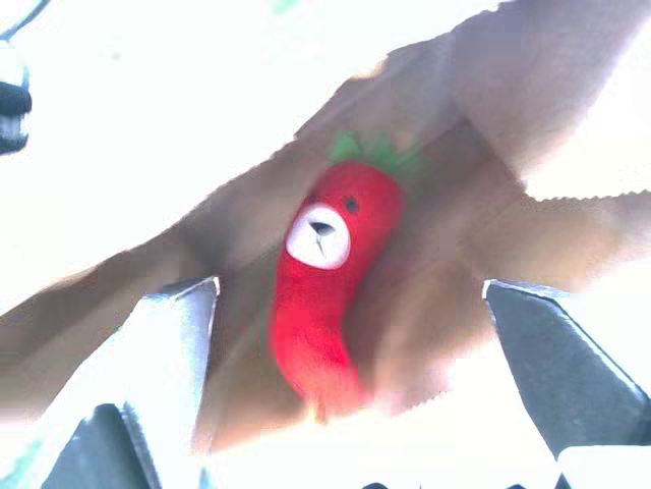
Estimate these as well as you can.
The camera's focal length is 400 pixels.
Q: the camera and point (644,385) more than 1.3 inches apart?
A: yes
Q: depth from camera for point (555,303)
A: 3.2 inches
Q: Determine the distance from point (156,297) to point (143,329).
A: 0.4 inches
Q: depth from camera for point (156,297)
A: 3.1 inches
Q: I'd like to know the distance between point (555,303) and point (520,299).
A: 0.3 inches
